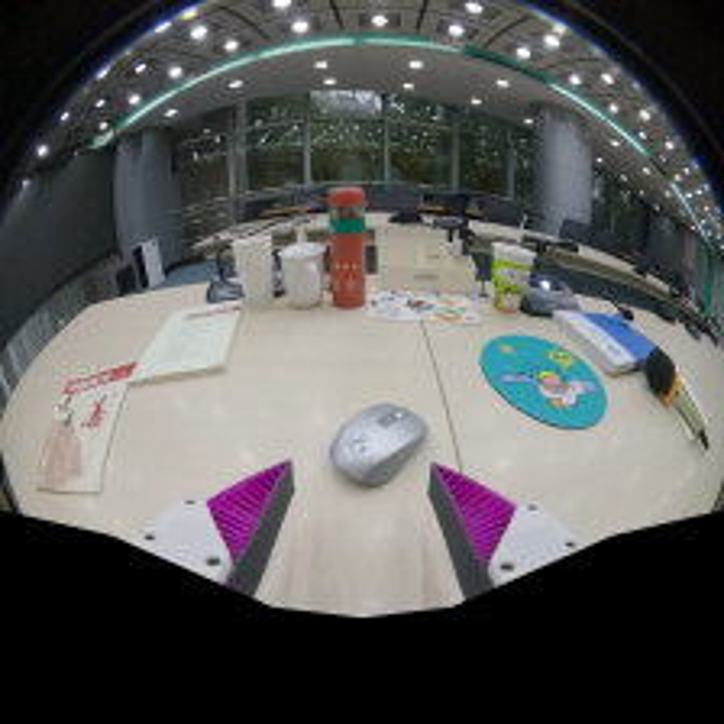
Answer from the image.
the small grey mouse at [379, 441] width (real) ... 6 centimeters
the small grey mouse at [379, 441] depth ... 23 centimeters
